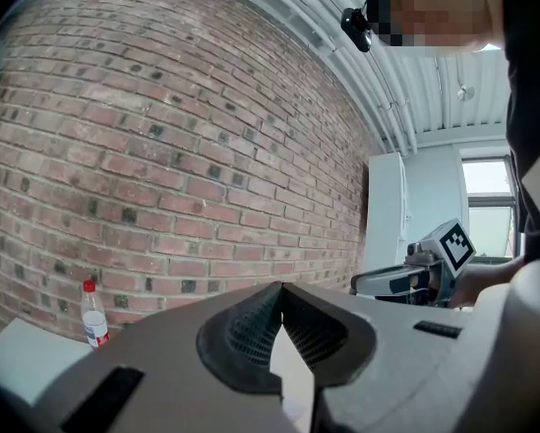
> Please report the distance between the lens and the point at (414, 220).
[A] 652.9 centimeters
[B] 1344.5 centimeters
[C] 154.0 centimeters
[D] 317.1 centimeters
C
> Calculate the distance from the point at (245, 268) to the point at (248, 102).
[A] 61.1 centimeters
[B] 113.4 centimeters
A
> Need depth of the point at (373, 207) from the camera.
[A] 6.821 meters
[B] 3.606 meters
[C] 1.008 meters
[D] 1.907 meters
C
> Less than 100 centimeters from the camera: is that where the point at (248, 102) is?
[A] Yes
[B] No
A
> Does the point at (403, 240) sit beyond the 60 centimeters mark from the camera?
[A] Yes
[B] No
A
